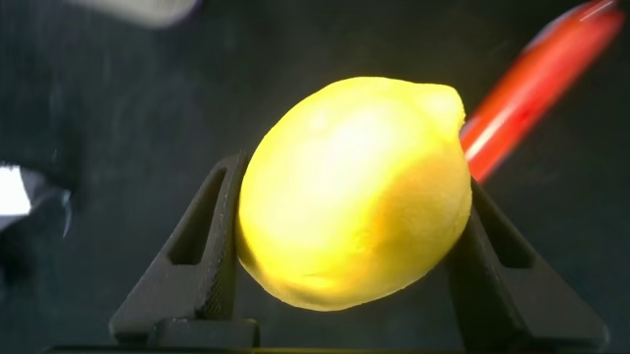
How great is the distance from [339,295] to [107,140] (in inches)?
7.80

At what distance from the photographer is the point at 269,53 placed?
0.190 m

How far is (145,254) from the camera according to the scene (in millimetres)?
236

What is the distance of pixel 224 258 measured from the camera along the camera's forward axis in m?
0.083

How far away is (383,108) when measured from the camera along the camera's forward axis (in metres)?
0.076

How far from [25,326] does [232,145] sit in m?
0.241

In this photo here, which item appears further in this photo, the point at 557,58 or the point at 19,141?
the point at 19,141

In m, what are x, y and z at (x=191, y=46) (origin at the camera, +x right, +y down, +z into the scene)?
(-0.071, -0.079, 0.187)

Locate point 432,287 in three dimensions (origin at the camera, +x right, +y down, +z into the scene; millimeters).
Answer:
(90, 81, 240)

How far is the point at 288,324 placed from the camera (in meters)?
0.254

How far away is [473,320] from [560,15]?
188 mm

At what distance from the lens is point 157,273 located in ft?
0.243

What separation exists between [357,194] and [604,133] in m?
0.218

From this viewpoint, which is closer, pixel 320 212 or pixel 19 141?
pixel 320 212

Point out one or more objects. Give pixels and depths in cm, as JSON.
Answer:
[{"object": "lemon", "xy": [354, 192], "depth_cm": 7.1}]

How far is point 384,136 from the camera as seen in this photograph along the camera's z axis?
73 millimetres

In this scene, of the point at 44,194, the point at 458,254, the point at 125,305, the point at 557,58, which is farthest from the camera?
the point at 44,194

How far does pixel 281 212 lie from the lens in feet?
0.261
